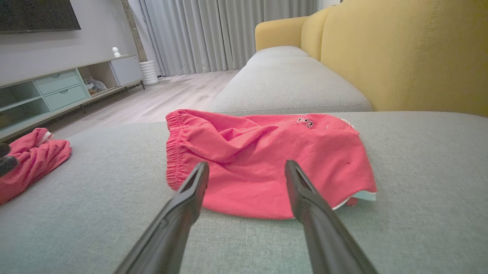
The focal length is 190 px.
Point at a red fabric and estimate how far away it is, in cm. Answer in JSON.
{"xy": [246, 145], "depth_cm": 22.9}
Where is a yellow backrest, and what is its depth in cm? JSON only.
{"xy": [405, 46], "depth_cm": 46.3}
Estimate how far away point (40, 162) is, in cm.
30.8
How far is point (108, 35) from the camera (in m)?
2.60
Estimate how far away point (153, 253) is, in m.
0.06
